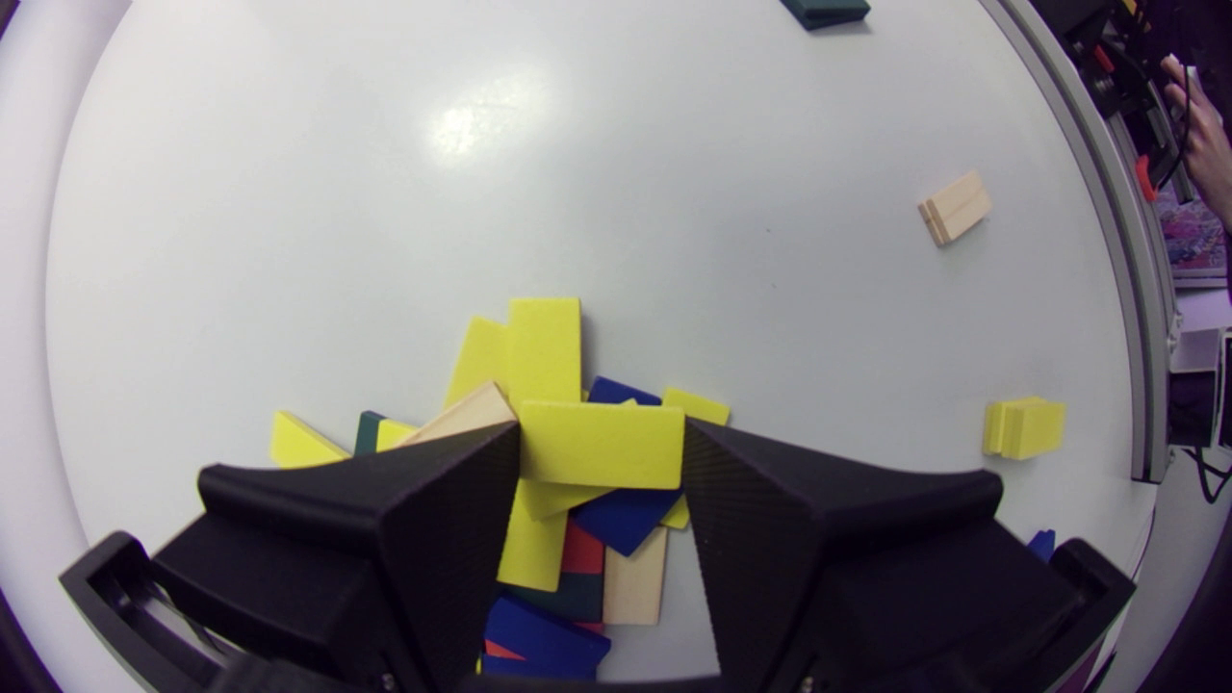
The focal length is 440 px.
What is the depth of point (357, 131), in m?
0.148
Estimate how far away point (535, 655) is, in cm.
11.5
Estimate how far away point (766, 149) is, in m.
0.141
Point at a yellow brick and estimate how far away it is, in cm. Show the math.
Location: (545, 319)
Edge pixels: (542, 299), (544, 400)
Span in the image = √((544 − 542)² + (400 − 299)²) = 101 px
Real span ≈ 2.9 cm
Distance from the camera = focal length × real span / span in the image = 440 × 2.9 / 101 = 12.6 cm
